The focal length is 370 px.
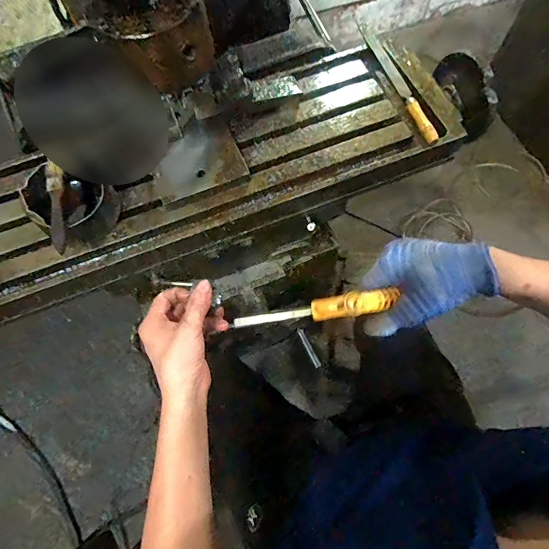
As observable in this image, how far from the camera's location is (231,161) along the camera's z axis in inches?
21.34

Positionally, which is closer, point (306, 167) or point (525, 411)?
point (306, 167)

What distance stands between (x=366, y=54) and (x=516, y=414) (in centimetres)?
121.4

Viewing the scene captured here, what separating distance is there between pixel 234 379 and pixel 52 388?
12.50 inches

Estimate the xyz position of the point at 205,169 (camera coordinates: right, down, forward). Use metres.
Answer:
(-0.100, -0.152, 0.538)

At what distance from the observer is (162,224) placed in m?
0.532

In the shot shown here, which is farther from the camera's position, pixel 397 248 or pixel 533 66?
pixel 533 66

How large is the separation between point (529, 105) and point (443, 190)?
486 mm

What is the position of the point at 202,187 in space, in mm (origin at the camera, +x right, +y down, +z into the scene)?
(-102, -123, 528)

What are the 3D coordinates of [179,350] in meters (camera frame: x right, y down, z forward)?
(-0.090, 0.072, 0.353)

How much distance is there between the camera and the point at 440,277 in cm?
33.5

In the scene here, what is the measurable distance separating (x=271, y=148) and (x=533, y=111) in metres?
1.486

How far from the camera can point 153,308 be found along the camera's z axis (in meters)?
0.391

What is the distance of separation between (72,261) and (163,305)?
210 mm

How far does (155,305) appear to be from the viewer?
1.291 feet

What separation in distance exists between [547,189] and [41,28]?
208.7cm

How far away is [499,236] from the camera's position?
1.413 meters

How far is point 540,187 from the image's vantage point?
1.493 metres

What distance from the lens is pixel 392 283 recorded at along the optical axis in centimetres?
36.0

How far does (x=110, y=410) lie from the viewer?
0.701m

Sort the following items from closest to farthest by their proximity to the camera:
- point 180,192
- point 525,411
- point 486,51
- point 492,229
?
point 180,192
point 525,411
point 492,229
point 486,51

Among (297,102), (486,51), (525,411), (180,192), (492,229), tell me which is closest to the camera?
(180,192)

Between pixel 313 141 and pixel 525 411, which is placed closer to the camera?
pixel 313 141
